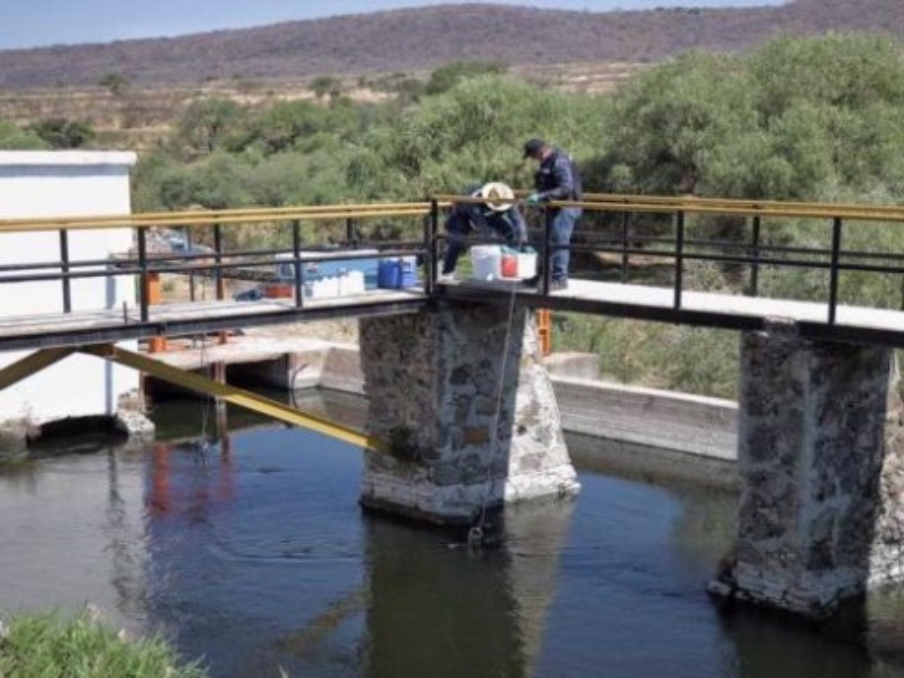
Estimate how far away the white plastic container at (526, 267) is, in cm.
1507.0
